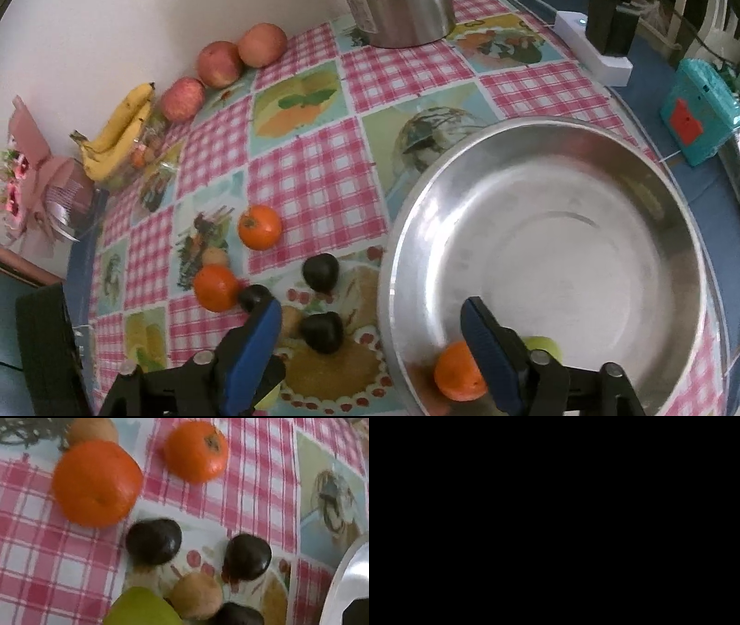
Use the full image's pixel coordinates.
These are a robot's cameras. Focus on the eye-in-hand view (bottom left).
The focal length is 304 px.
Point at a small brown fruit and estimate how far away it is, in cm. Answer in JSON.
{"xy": [195, 597], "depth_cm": 14.0}
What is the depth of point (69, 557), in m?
0.141
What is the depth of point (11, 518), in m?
0.134
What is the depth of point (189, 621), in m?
0.155
